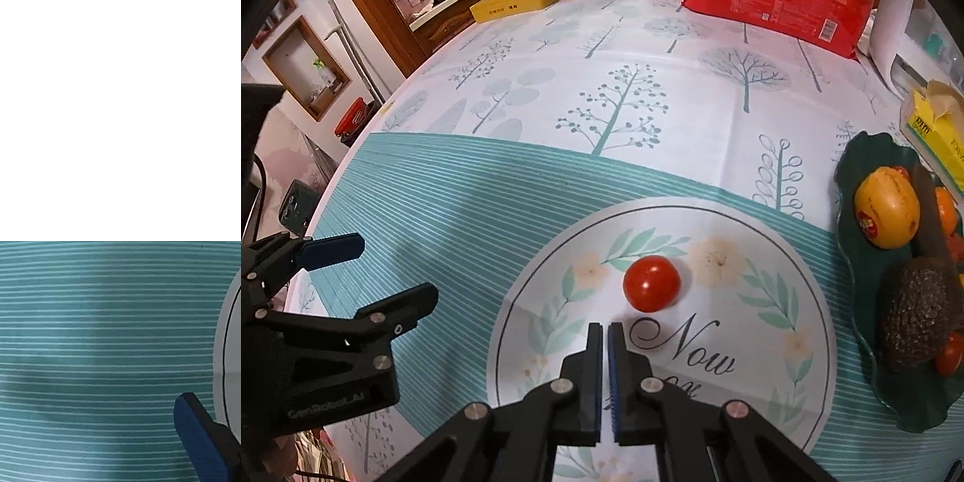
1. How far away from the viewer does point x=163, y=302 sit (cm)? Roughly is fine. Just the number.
16
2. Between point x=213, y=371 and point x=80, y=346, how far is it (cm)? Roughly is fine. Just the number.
8
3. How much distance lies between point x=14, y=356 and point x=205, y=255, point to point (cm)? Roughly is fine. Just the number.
14
